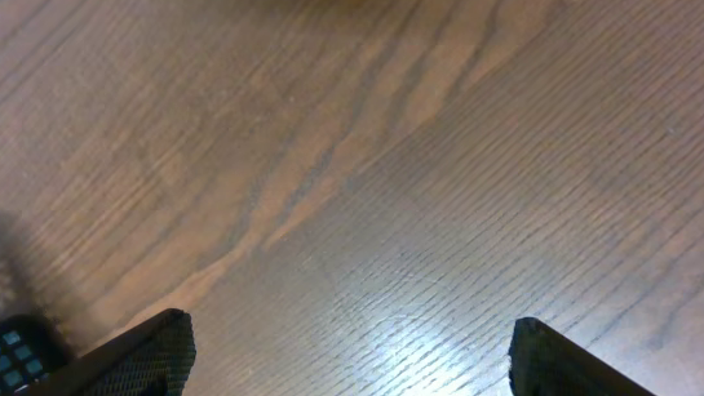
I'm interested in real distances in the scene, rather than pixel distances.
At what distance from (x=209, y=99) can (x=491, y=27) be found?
0.17 metres

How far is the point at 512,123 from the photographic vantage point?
0.23 metres

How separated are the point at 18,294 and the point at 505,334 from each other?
34.0 cm

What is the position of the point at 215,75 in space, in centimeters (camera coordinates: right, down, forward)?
(-8.4, -7.6, 25.6)

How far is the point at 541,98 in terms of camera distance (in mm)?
226

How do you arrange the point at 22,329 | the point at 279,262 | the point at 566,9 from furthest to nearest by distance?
the point at 22,329 → the point at 279,262 → the point at 566,9

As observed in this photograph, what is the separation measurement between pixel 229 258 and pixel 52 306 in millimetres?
146

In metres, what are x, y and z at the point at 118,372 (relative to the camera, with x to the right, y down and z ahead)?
(-0.037, 0.028, 0.067)

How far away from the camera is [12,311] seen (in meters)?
0.31

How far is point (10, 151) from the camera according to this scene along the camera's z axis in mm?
289

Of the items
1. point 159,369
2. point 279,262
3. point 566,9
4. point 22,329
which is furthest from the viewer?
point 22,329

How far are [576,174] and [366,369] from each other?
170 mm

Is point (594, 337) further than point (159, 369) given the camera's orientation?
Yes

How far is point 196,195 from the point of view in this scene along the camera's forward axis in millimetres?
269

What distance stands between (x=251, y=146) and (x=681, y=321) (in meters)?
0.26

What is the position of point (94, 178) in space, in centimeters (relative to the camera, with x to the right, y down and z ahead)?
(-17.4, -1.3, 28.0)

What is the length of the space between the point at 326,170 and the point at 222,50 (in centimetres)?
9.7

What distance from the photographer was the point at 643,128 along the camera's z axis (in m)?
0.22

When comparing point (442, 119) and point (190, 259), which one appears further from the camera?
point (190, 259)

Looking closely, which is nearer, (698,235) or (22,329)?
(698,235)

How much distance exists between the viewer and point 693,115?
21.5cm

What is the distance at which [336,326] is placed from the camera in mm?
264

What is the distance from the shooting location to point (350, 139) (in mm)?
247
